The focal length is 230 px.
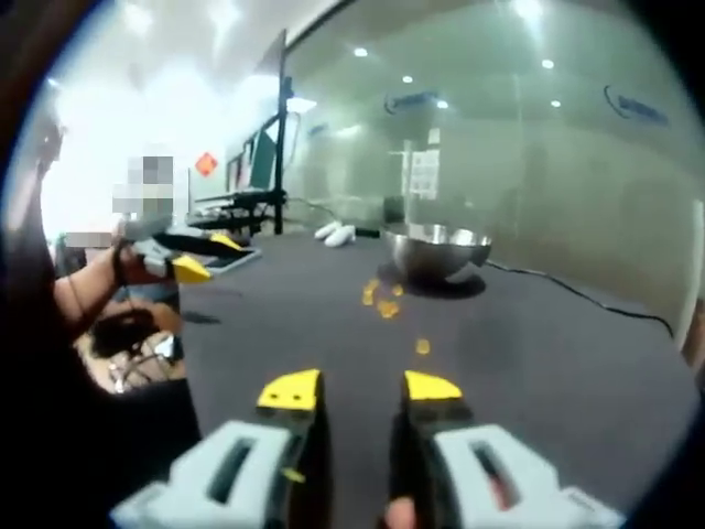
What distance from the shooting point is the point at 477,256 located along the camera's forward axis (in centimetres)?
30.5

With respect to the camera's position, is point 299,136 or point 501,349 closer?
point 501,349

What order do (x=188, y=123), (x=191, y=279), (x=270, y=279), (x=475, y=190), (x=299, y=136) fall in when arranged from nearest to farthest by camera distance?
(x=191, y=279)
(x=270, y=279)
(x=475, y=190)
(x=299, y=136)
(x=188, y=123)

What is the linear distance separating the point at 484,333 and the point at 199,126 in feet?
14.058

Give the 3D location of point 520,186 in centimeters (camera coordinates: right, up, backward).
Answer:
(42.5, 21.6, -49.0)

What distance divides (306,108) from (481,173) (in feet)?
3.732

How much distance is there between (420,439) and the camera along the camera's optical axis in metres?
0.057

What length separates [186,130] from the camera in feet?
7.956

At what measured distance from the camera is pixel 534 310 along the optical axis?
0.292 m

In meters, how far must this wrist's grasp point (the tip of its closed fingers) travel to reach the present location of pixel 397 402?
0.055

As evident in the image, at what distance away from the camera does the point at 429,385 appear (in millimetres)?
92

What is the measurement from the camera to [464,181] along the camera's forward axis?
0.620m

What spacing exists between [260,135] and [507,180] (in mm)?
858

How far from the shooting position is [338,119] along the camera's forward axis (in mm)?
963

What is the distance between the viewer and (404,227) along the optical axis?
45.6 cm

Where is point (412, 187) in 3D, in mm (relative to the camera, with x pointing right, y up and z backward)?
(177, 279, -771)

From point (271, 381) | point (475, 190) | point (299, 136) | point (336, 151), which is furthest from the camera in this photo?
point (299, 136)

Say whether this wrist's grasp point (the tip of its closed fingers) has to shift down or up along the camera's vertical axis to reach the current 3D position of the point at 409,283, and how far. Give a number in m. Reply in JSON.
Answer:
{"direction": "up", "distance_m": 0.027}

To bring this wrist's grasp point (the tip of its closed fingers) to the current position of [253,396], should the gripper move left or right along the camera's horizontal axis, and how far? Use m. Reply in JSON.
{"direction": "left", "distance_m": 0.095}

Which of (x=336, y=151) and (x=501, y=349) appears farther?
(x=336, y=151)

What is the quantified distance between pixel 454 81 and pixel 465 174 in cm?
33.7

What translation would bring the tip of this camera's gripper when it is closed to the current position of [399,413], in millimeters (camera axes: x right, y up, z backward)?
(15, -50, -14)

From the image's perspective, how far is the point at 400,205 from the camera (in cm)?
82.7

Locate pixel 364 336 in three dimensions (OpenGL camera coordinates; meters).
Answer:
(0.002, -0.074, -0.239)

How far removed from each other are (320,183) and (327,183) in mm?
76

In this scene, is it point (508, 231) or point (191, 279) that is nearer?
point (191, 279)

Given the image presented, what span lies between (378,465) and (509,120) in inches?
29.50
